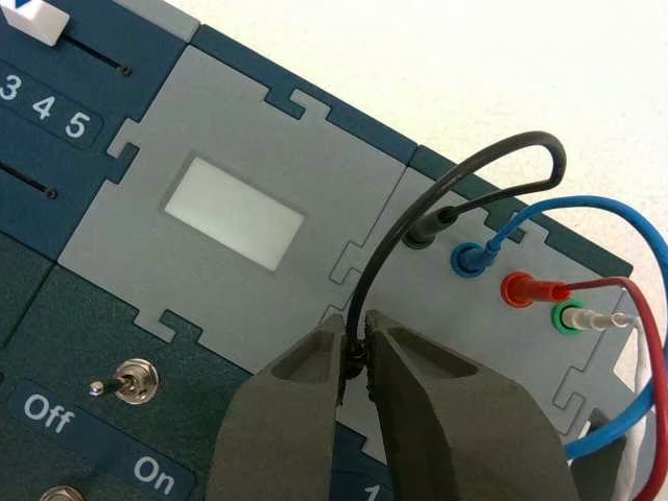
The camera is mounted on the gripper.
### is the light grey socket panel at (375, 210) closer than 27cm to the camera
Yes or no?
Yes.

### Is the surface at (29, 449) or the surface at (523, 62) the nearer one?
The surface at (29, 449).

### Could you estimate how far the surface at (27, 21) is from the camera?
Approximately 16cm.

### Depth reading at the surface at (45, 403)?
Approximately 17cm.

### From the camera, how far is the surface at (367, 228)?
Approximately 17cm.

